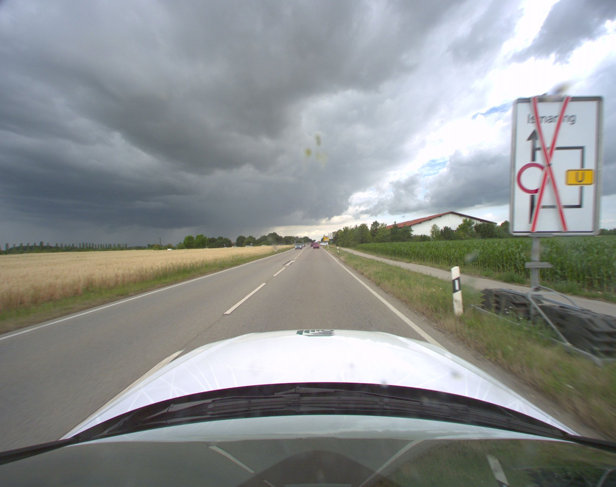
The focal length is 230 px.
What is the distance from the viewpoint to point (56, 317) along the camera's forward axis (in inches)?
215

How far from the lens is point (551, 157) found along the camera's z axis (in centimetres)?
347

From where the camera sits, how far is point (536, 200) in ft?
11.4

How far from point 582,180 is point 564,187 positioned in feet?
0.96

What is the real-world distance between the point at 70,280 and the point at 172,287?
9.94ft

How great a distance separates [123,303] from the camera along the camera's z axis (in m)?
6.62

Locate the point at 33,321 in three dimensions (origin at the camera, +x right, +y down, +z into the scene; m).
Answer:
(-6.17, 1.74, 5.11)

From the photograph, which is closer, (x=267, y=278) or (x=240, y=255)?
(x=267, y=278)

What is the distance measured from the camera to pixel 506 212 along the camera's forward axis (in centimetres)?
360

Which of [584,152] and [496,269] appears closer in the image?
[584,152]

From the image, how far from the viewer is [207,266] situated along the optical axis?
15.5 metres

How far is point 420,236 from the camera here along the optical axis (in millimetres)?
62444

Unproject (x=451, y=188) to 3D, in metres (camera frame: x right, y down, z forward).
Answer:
(2.45, -0.92, 4.05)

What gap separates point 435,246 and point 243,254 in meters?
19.4

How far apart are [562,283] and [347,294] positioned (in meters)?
7.19

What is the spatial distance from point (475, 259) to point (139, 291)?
16.4 metres

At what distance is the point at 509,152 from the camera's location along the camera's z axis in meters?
3.51

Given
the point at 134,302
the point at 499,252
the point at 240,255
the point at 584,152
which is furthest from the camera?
the point at 240,255

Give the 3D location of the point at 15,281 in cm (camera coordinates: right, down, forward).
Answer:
(-908, 118, 704)

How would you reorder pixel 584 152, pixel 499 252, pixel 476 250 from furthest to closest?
1. pixel 476 250
2. pixel 499 252
3. pixel 584 152

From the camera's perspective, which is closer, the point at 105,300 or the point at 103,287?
the point at 105,300

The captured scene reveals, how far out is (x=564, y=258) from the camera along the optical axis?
27.8 ft

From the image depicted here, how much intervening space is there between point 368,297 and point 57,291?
9.75 metres
